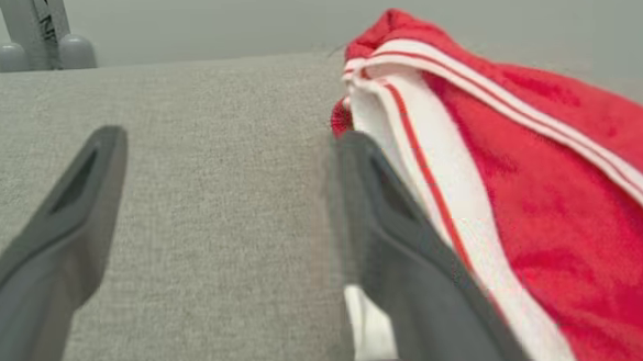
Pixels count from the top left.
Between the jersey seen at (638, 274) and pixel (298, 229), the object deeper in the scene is pixel (298, 229).
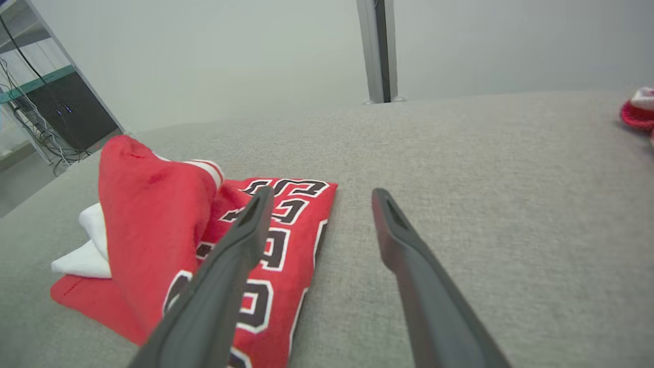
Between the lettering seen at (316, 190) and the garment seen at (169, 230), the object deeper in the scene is the lettering.
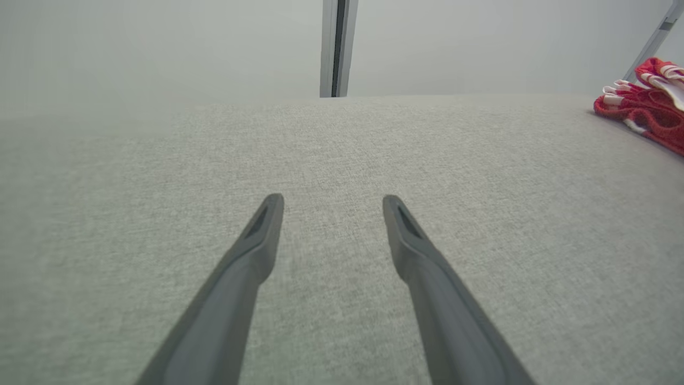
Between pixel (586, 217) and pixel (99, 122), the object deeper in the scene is pixel (99, 122).
